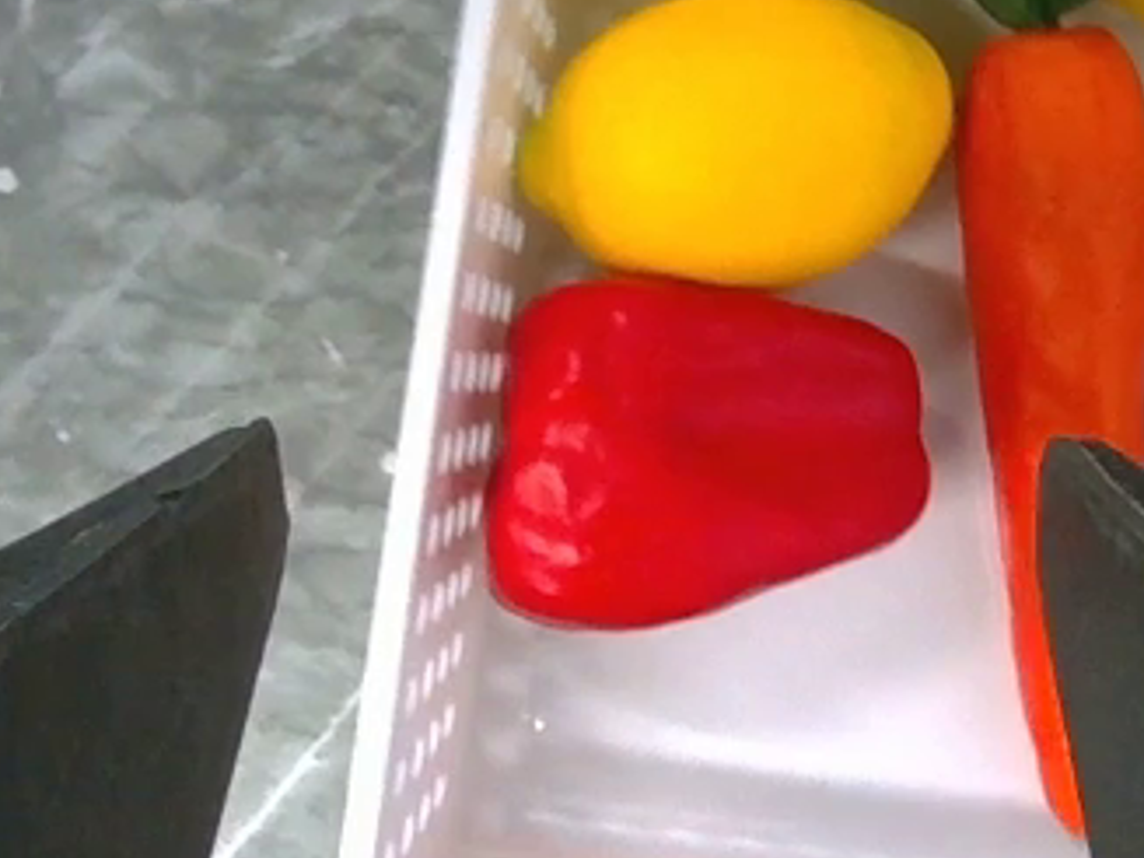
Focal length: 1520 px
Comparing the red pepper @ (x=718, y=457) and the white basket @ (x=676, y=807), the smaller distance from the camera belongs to the red pepper.
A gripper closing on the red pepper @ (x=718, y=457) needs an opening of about 8.3 centimeters.
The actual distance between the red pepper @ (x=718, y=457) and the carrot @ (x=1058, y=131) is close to 9.6 centimeters.
